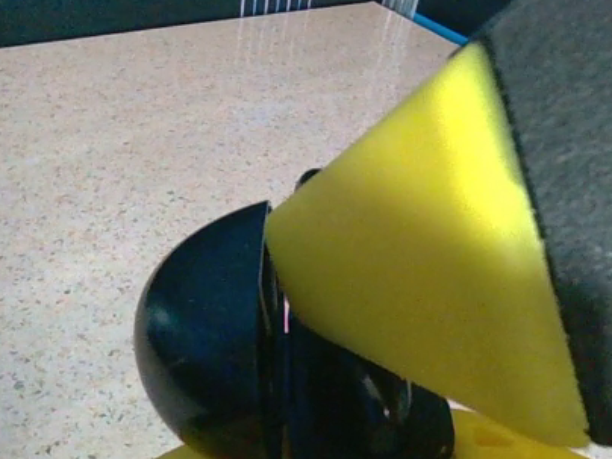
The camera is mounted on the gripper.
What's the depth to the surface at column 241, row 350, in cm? Estimated at 6.2 cm.
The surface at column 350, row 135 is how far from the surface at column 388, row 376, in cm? I get 47.9 cm.
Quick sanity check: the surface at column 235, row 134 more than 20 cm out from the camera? Yes.
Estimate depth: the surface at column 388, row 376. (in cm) Around 6.6 cm.
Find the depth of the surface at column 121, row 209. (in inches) Estimated at 15.9 in.
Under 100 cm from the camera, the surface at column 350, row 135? Yes.
